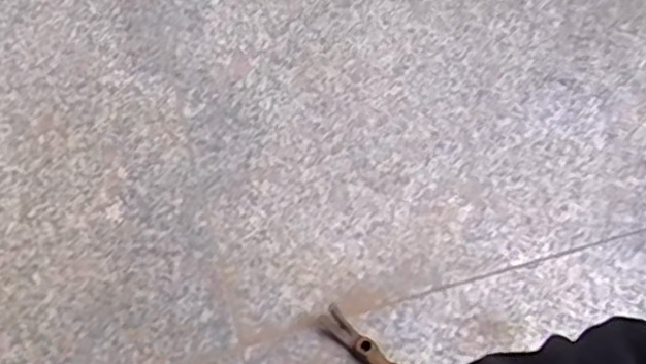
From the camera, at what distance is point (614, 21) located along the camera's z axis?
0.927 metres

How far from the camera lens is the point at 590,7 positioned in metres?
0.939

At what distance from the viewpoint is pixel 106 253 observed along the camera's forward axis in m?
0.836

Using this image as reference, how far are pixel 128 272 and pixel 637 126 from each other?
622 mm

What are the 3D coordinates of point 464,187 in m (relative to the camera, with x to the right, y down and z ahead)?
(0.166, 0.005, 0.866)

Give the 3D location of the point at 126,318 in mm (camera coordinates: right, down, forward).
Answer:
(-223, 154, 805)

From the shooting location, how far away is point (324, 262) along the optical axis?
83.5cm

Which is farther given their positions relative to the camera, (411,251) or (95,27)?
(95,27)

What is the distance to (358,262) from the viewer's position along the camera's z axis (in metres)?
0.835

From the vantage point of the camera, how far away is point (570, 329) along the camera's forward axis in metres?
0.797

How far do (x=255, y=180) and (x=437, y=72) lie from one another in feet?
0.890

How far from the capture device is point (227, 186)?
2.869 feet

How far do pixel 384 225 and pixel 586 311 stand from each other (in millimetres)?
230

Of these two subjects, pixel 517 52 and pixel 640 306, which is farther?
pixel 517 52

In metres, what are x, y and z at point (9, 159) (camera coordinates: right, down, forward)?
(-0.398, -0.028, 0.880)

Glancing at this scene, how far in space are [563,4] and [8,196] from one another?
0.746m

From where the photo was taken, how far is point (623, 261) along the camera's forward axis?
818 mm

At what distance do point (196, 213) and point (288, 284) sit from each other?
140mm

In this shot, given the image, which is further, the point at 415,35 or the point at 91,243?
the point at 415,35

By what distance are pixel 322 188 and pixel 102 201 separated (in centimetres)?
26.9

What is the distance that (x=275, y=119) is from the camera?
2.993ft
